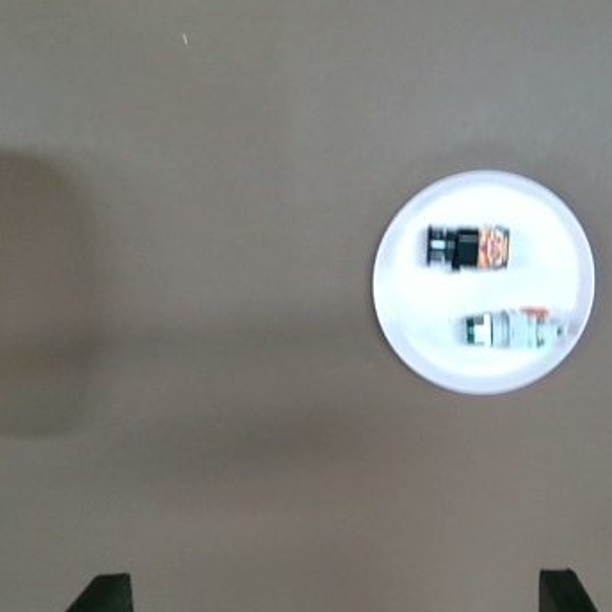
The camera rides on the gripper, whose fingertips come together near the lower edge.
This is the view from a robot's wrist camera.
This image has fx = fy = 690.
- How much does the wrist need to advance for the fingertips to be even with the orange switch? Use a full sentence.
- The approach-axis offset between the TCP and the orange switch is 16.9 inches.
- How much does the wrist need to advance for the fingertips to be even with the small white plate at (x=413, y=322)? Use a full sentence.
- The approach-axis offset between the TCP and the small white plate is 17.2 inches.
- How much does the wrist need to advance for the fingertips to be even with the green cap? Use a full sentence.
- The approach-axis offset between the TCP and the green cap is 15.8 inches.
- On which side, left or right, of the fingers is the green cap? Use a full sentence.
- In this image, the green cap sits on the gripper's right.
